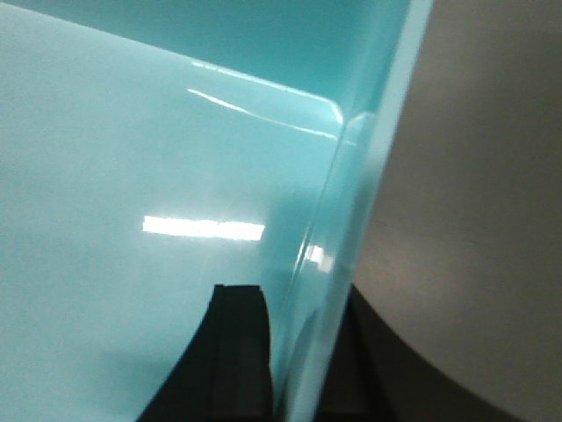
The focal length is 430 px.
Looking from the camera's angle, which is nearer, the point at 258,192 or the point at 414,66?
the point at 258,192

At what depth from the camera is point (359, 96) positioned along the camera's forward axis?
16.5 centimetres

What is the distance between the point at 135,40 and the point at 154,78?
0.02 meters

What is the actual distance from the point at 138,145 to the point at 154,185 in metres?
0.02

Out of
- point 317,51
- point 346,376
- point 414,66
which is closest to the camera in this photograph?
point 346,376

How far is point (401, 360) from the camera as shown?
0.08m

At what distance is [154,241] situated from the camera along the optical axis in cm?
19.0

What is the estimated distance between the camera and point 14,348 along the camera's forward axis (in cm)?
18.1

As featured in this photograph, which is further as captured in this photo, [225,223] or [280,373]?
[225,223]

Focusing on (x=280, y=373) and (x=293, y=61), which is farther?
(x=293, y=61)

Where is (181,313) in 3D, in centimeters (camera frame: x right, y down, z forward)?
(-4.3, 5.1, 19.0)

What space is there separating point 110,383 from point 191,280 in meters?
0.05

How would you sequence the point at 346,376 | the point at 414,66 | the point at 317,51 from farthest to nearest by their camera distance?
the point at 414,66 > the point at 317,51 > the point at 346,376

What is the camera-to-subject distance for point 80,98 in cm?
19.3

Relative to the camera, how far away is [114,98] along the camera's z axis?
7.65 inches

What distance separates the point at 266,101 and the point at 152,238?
81 mm

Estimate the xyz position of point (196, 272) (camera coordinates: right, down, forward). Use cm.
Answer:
(-3.7, 3.3, 19.1)

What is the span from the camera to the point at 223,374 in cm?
7.8

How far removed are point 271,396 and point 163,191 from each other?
129 mm

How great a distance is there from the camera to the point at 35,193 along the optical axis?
7.43 inches

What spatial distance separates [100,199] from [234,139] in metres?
0.06

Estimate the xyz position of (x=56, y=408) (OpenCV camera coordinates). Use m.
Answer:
(-0.092, 0.087, 0.180)

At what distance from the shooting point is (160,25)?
0.19m
